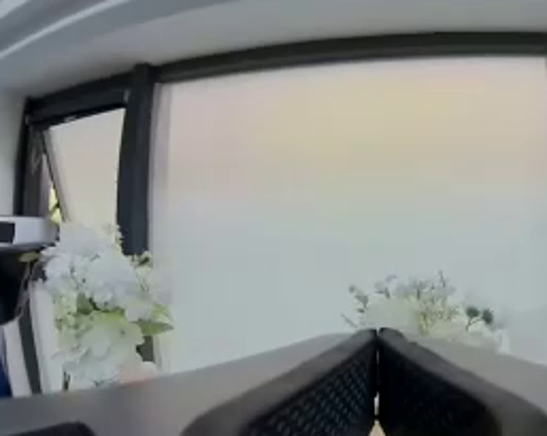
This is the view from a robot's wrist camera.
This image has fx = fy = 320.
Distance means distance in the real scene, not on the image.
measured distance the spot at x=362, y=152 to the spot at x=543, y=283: 74 centimetres
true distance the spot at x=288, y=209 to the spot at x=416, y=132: 50 centimetres
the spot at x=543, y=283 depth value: 77 centimetres
